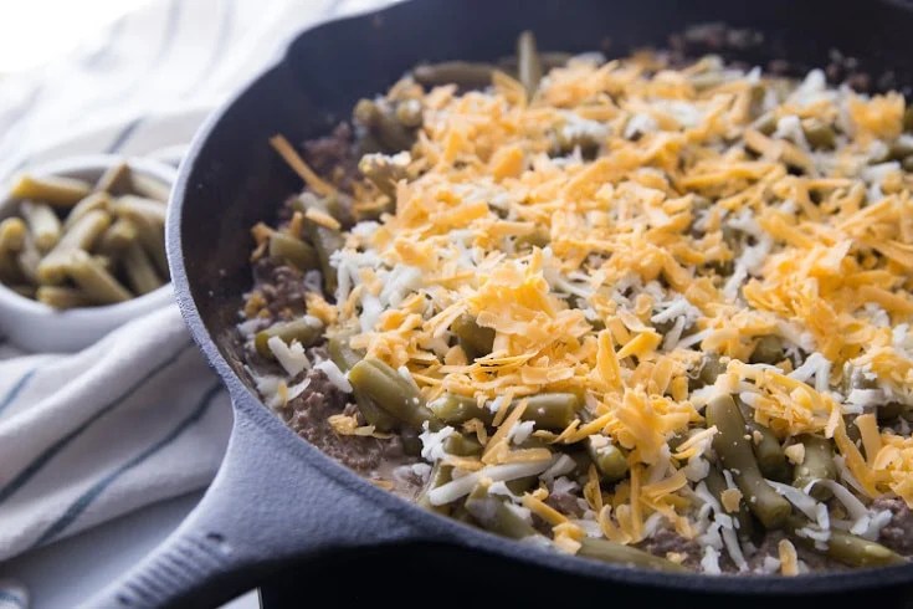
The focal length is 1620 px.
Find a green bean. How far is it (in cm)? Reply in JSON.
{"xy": [744, 462], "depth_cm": 42.1}
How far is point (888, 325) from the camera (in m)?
0.46
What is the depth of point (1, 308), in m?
0.53
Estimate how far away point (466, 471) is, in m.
0.41
